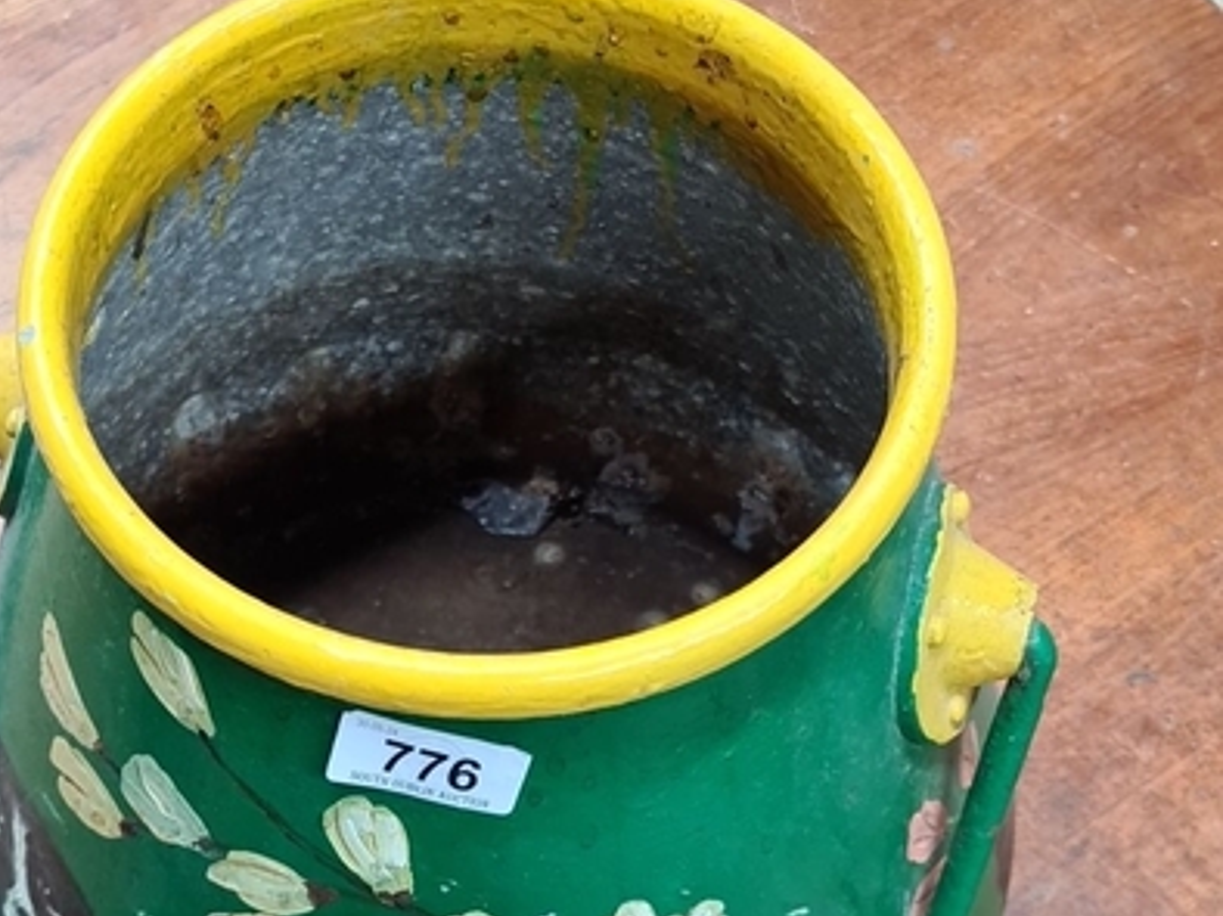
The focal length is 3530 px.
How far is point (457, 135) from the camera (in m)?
0.92
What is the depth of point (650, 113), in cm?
89.5
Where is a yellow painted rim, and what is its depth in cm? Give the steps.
Position in the image: (401, 38)
Opposite edges: (29, 271), (951, 290)
Span in the image = sqrt((951 - 29)**2 + (290 - 271)**2) = 922 px
Actual span ~ 21.6 cm
Distance from the camera = focal length * actual span / span in the image = 3530 * 21.6 / 922 = 82.7 cm
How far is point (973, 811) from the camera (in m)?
0.88
